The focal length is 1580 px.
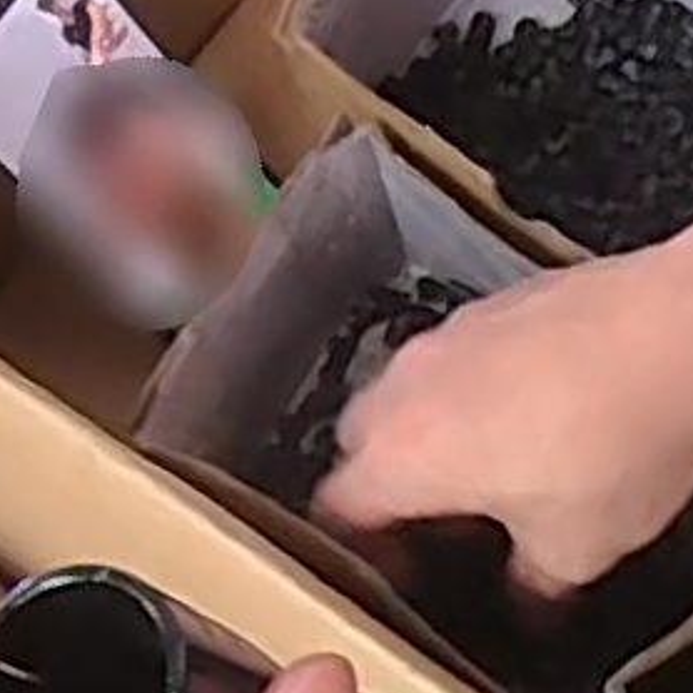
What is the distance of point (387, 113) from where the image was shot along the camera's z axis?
1.643 feet

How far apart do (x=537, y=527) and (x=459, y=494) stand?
2.2 cm

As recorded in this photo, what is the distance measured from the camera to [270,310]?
1.705 ft

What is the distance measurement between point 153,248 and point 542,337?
0.198 meters

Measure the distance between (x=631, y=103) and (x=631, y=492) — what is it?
0.241 metres

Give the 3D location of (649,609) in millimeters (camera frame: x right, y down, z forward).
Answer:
(97, 84, 496)

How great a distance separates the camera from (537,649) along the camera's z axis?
486 mm

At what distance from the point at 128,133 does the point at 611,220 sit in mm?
176

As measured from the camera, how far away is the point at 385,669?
1.325 ft

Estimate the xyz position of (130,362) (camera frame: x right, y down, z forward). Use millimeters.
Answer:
(-79, 6, 589)

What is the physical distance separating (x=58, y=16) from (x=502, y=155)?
0.172 meters

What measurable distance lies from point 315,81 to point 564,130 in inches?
4.69

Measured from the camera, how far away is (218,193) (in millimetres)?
569

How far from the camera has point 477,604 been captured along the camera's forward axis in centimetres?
49.0

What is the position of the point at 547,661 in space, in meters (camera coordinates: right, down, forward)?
(0.063, 0.098, 0.484)

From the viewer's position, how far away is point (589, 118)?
0.597 metres

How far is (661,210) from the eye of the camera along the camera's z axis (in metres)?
0.577

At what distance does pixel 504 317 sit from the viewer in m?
0.419
